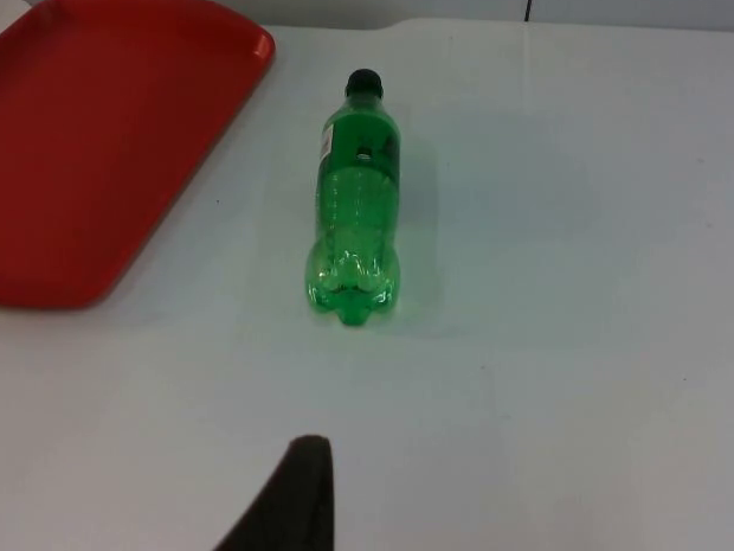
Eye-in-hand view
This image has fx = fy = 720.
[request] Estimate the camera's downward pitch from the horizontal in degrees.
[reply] 49 deg.
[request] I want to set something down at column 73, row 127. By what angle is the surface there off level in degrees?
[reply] 0 deg.
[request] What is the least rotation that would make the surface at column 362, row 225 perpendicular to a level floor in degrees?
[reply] 77 deg.
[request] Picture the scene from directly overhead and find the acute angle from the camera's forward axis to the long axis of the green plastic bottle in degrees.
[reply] 2 deg.
